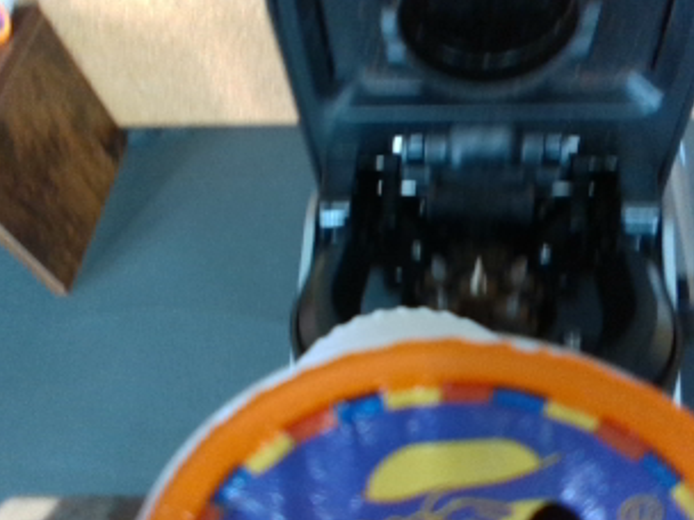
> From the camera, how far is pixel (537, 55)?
7.9in.
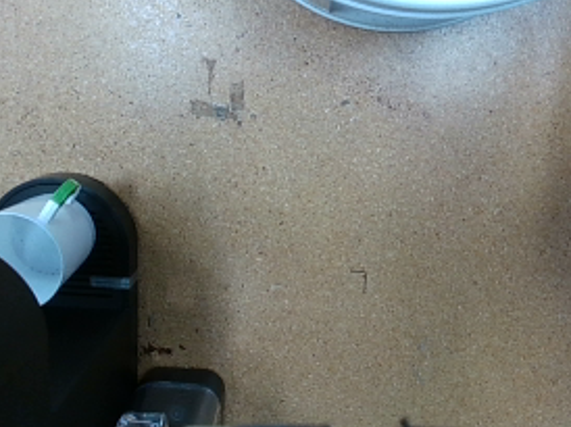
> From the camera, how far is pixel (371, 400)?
23.0in.
